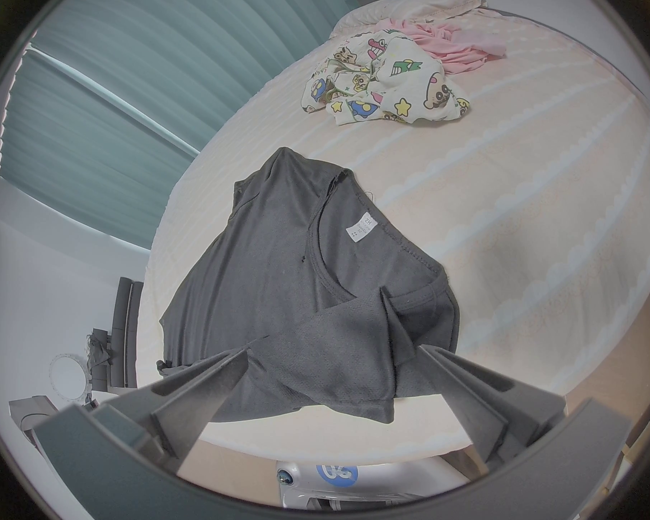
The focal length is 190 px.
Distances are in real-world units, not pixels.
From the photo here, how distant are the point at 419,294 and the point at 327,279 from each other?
89mm

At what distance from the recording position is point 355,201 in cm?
20.6

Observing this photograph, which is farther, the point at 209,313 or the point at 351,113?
the point at 209,313

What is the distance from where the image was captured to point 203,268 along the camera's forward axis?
1.149 feet

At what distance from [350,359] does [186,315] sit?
0.390m

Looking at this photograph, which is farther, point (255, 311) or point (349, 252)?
point (255, 311)

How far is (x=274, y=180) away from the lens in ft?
0.922

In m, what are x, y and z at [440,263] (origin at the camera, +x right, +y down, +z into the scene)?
(0.095, 0.003, 0.138)

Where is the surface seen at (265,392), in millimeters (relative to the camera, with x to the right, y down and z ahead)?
(-70, 155, 184)

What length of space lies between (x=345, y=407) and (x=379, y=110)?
35.3 centimetres

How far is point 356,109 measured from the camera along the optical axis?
235mm

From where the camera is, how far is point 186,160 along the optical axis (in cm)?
125.5

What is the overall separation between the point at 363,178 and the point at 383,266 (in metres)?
0.114

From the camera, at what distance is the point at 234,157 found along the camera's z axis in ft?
1.659

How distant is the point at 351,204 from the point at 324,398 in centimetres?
19.5

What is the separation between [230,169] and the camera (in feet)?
1.575

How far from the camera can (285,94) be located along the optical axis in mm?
509

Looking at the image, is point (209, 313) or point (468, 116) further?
point (209, 313)

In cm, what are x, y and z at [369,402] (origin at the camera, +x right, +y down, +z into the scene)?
(3.4, 10.9, 12.0)

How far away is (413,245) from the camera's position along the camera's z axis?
0.519ft

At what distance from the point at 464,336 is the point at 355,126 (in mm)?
310

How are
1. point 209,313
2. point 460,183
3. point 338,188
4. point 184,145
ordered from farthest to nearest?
1. point 184,145
2. point 209,313
3. point 338,188
4. point 460,183

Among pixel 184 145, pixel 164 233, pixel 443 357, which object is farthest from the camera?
pixel 184 145
